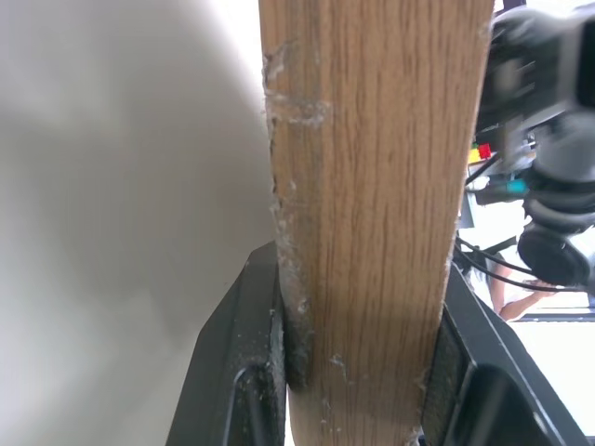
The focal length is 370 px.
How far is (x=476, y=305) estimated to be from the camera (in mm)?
64

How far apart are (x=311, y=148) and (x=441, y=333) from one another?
3.8cm

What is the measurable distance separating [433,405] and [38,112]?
0.107m

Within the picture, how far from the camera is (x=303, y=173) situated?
0.176 ft

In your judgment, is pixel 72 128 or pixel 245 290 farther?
pixel 72 128

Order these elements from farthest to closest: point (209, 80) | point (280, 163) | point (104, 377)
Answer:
point (209, 80), point (104, 377), point (280, 163)

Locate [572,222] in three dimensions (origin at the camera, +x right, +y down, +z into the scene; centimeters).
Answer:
(23.0, -0.1, 30.4)

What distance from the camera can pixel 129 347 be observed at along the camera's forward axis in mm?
98

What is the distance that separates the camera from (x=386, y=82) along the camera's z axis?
1.96 inches

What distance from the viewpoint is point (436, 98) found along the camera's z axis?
0.050m

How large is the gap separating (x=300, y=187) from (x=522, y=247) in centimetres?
36.6

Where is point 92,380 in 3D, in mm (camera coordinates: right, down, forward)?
(-51, 39, 90)

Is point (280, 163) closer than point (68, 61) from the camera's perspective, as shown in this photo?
Yes

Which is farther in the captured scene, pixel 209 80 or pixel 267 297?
pixel 209 80

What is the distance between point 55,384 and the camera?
0.275 feet

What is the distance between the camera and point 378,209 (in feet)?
0.177

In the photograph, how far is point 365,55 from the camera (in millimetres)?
49

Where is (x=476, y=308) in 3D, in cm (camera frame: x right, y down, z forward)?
(3.1, 1.5, 6.3)

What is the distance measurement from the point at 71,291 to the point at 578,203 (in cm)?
34.5

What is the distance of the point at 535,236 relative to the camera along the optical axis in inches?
13.07

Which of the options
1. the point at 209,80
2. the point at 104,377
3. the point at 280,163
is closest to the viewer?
the point at 280,163

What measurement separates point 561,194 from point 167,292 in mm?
313

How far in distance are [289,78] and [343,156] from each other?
1.3cm
